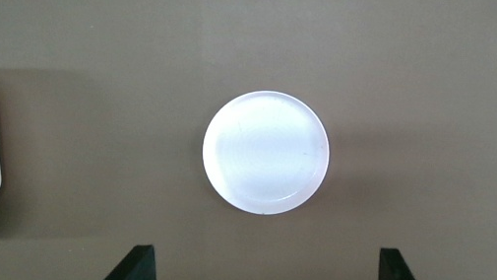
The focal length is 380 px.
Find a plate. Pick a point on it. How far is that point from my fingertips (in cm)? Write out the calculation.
Where the fingertips would meet: at (271, 256), depth ≈ 16.4 cm
Plate: at (267, 145), depth ≈ 57.4 cm
Forward = object depth − fingertip depth = 57.4 − 16.4 = 41.0 cm
Right of the fingertips ≈ -3.3 cm
Down from the fingertips ≈ -1.9 cm
Distance = √(forward² + right² + down²) = √(41.0² + (-3.3)² + (-1.9)²) = 41.2 cm
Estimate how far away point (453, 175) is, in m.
0.590
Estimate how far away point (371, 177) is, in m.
0.587
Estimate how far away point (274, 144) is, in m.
0.574
